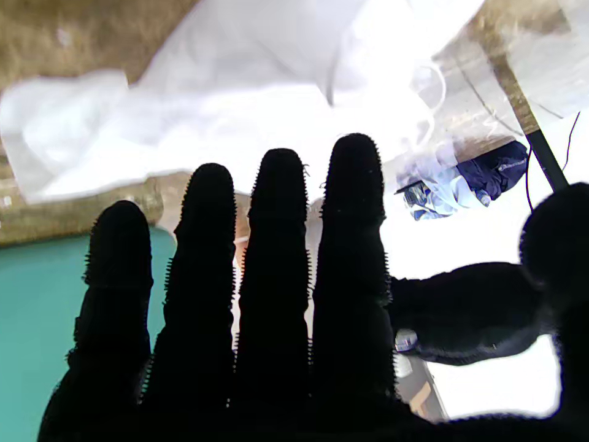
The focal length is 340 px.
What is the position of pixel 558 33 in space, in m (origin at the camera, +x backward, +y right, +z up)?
(-0.209, 0.155, 0.111)

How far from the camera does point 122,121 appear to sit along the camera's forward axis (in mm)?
125

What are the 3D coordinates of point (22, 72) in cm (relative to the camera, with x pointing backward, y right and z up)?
(-8.3, -7.3, 4.0)

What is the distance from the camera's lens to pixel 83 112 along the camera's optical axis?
0.360 feet

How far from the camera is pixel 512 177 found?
3.405 ft

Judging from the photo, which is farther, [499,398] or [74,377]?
[499,398]

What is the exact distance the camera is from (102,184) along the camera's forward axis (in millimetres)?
172

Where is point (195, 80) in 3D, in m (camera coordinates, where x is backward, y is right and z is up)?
(-0.118, -0.036, 0.051)

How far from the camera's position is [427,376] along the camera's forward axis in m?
1.164

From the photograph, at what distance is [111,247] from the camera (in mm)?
97

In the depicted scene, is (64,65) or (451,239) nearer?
(64,65)

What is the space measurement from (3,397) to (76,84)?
0.622 feet

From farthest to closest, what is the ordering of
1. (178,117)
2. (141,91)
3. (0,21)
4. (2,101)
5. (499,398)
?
(499,398) → (178,117) → (141,91) → (2,101) → (0,21)

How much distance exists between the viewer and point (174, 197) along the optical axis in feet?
0.795

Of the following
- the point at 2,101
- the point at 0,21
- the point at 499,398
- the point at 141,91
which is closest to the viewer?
the point at 0,21

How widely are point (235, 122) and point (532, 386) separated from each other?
129.3cm

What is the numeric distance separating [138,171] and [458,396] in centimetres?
131.5

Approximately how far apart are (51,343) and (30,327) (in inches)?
0.63

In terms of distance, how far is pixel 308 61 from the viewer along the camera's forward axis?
13.4cm

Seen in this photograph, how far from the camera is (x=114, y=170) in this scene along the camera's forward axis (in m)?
0.161

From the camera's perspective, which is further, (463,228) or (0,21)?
(463,228)

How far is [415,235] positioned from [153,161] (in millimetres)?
1160

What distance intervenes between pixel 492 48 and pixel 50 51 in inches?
8.25
